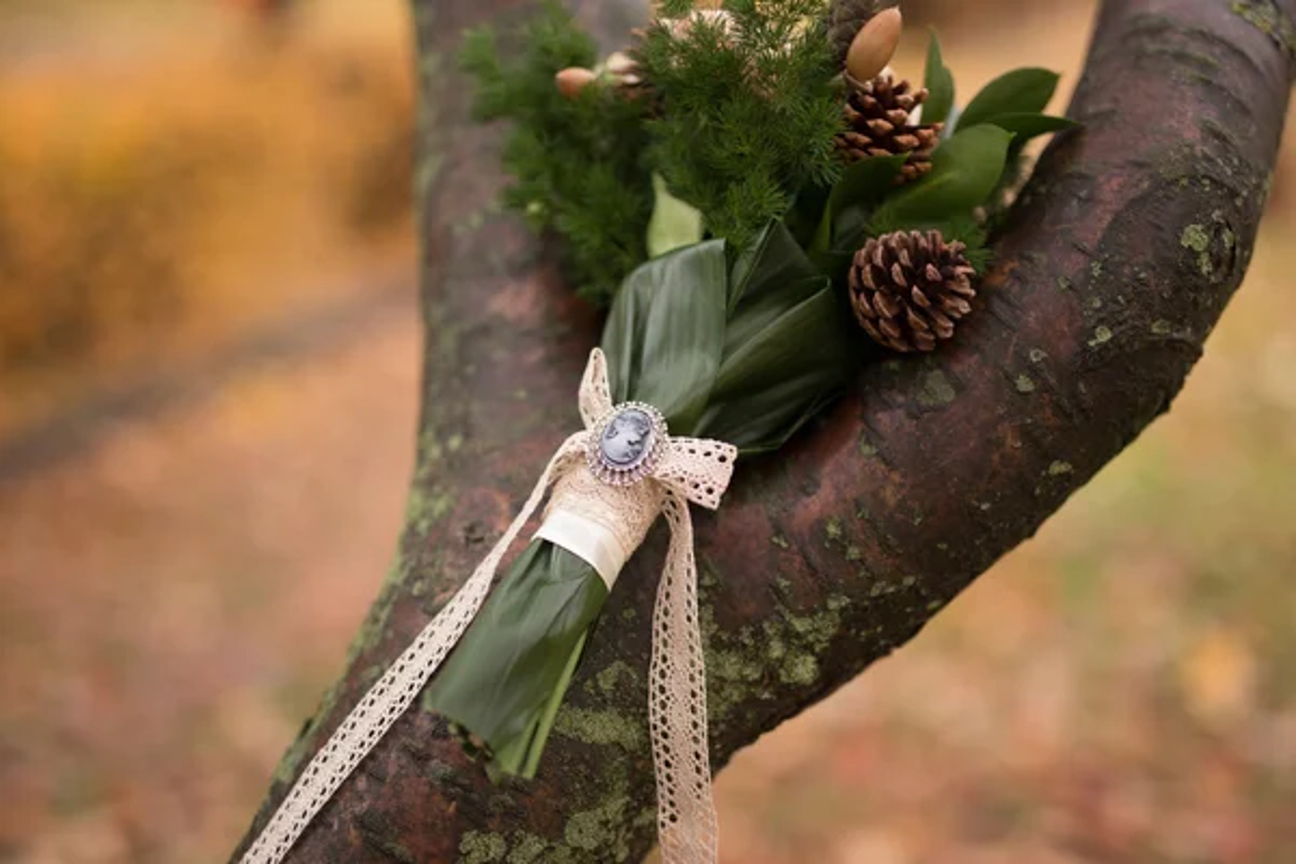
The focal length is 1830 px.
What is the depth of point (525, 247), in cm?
84.6
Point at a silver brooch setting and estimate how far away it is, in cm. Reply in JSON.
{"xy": [627, 443], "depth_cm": 66.5}
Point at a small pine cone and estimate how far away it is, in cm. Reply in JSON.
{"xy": [910, 288], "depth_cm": 67.6}
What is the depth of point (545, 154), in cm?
78.3
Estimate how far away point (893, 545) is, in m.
0.69
